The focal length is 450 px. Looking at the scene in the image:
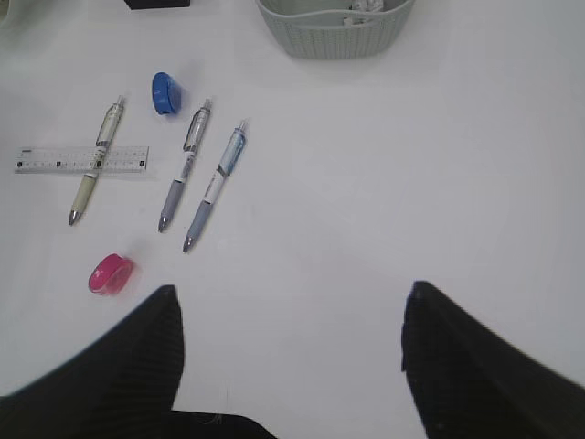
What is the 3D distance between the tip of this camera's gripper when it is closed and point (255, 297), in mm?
328

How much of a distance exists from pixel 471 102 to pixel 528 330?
0.223 m

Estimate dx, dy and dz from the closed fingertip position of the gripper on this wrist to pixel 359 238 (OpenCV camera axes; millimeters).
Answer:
(65, 11, 319)

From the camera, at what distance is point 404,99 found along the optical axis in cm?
46.5

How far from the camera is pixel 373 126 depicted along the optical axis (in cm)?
46.3

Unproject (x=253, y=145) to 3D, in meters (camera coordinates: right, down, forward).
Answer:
(-0.043, -0.059, 0.474)

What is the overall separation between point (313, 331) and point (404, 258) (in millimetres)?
112

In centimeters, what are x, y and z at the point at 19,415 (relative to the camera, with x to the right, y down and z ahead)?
(-4.0, 3.1, 6.5)

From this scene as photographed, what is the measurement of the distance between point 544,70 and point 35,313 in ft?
1.873

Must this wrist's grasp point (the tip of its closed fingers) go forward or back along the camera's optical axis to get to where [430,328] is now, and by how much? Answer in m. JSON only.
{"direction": "back", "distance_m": 0.022}

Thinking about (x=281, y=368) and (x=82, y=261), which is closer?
(x=281, y=368)

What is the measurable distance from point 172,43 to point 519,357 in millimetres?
509

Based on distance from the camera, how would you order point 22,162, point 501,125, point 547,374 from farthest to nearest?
point 22,162 → point 501,125 → point 547,374

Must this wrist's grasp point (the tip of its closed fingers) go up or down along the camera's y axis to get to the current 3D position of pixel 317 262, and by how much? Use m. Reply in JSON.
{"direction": "down", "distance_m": 0.035}

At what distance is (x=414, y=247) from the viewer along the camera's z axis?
0.433m

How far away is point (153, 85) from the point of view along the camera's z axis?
0.467 metres

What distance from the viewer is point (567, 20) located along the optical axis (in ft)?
1.515

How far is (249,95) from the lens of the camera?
0.487 metres

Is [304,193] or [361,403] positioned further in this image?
[304,193]

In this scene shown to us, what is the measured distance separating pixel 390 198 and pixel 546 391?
1.248 ft

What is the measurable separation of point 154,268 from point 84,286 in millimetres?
74

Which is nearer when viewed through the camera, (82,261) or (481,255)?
(481,255)

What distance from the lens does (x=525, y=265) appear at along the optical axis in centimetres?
41.8

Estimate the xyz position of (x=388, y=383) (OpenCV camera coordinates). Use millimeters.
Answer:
(86, 165, 410)

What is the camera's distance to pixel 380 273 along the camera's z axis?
1.414ft

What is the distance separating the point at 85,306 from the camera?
1.502ft

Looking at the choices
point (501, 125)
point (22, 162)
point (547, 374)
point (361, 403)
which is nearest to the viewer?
point (547, 374)
